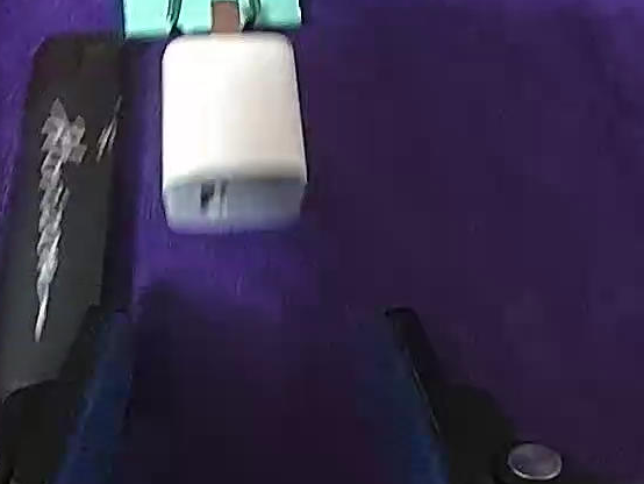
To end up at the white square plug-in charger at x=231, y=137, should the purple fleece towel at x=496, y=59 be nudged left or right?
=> left
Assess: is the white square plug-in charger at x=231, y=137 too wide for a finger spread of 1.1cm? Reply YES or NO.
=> YES
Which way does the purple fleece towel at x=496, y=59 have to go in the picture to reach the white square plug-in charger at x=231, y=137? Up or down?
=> down
